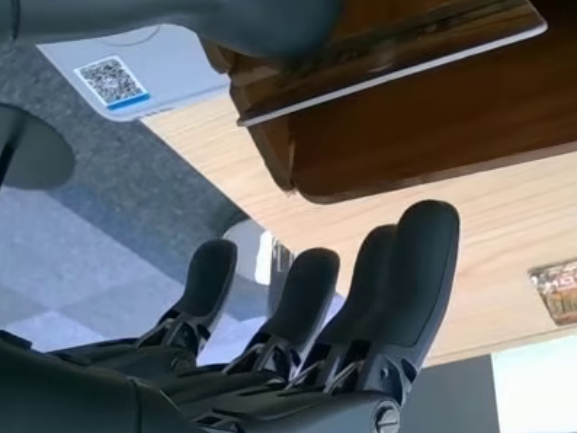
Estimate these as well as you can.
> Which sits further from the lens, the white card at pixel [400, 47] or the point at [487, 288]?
The point at [487, 288]
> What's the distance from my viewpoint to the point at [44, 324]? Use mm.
2222 mm
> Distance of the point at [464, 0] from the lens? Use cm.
12.9 cm
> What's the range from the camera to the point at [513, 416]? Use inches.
108.7 in
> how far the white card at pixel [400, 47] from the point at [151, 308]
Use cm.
204.0 cm
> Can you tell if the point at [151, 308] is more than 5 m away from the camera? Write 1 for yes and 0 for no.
0
